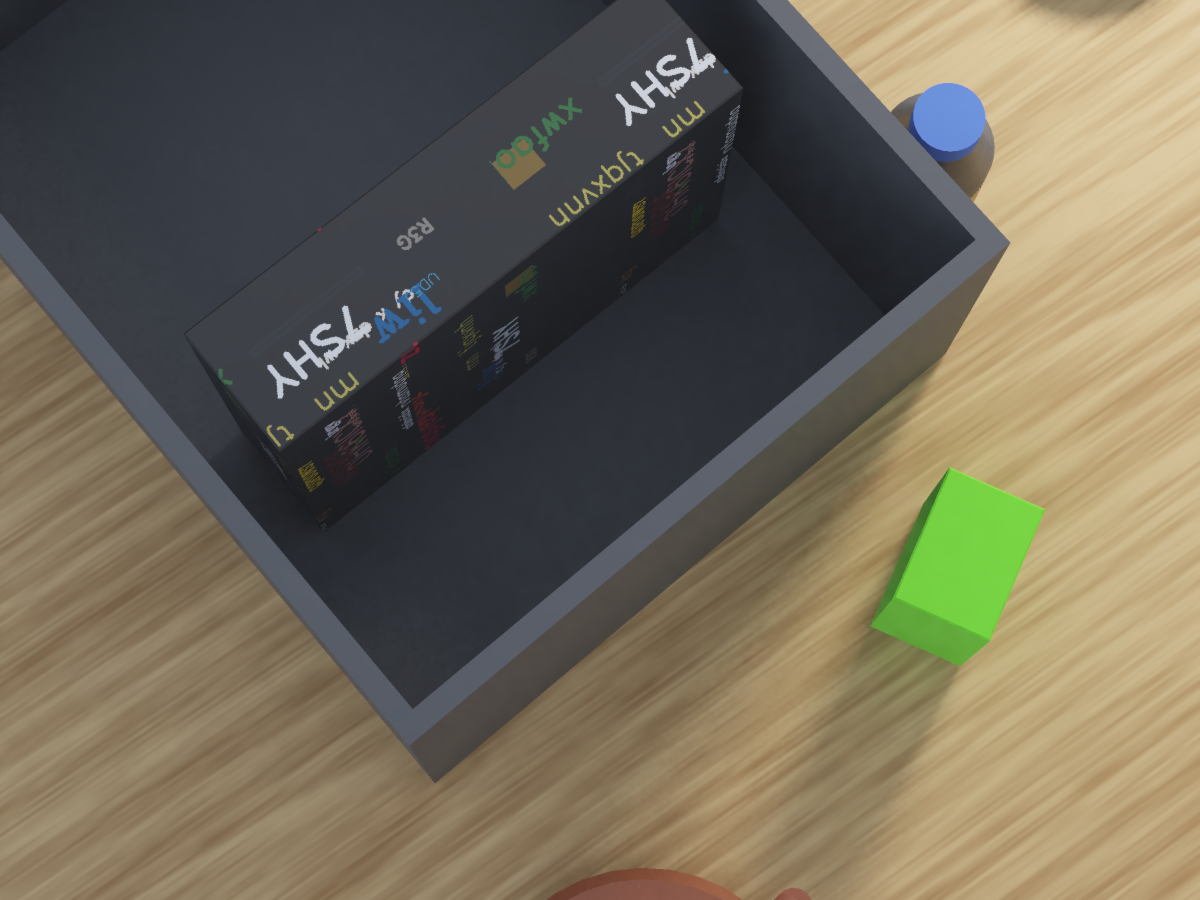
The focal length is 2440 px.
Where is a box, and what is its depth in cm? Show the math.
Location: (957, 567)
Edges: (905, 545), (1010, 590)
Span in pixels = sqrt((1010 - 905)^2 + (590 - 545)^2) = 114 px
Actual span: about 4.8 cm
Depth = focal length * actual span / span in pixels = 2440 * 4.8 / 114 = 102.7 cm
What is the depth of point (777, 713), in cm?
107.0
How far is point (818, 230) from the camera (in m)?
1.102
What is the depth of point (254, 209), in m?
1.115
